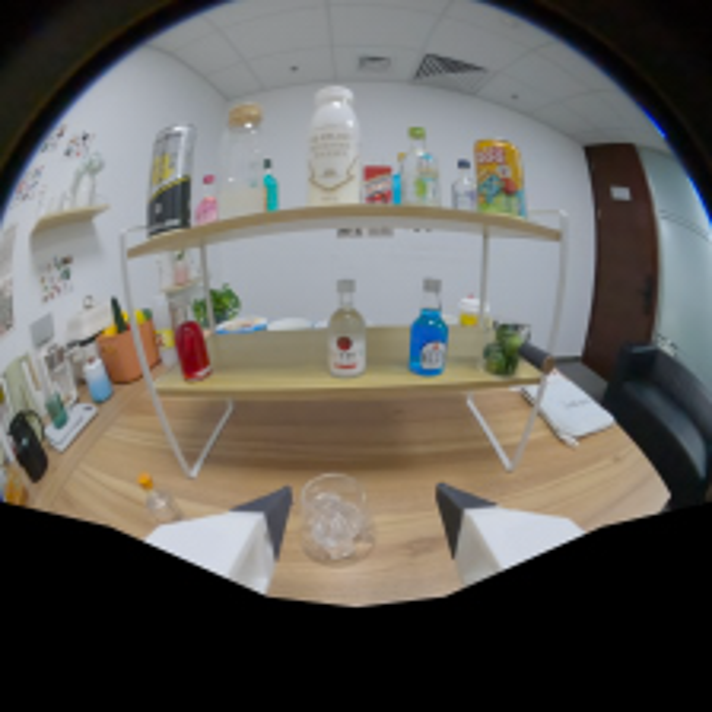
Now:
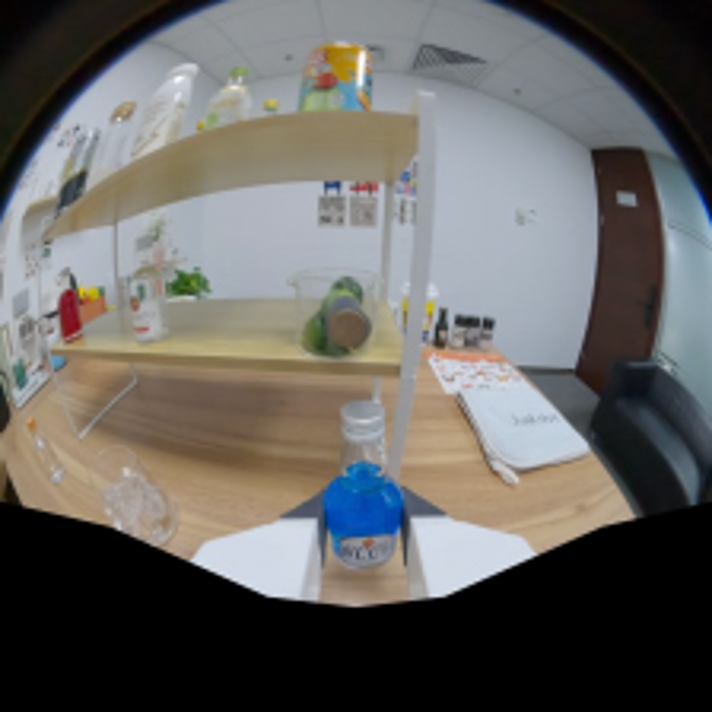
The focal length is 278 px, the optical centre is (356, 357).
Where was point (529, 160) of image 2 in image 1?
[528, 162]
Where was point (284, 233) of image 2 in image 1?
[304, 246]
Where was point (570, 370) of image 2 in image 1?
[577, 358]
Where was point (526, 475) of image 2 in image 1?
[581, 440]
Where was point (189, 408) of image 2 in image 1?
[316, 427]
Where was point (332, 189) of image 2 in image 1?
hidden
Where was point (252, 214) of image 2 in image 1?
hidden
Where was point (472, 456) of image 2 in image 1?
[544, 432]
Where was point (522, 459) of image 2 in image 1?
[577, 430]
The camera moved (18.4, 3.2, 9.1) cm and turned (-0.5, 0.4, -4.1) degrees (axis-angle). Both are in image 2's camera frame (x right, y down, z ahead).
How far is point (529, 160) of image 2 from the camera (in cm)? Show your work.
In image 1: (528, 162)
Lens distortion: too large to triangulate
Depth ≈ 149.2 cm
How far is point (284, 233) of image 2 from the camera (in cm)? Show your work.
In image 1: (304, 246)
Lens distortion: too large to triangulate
Depth ≈ 182.4 cm
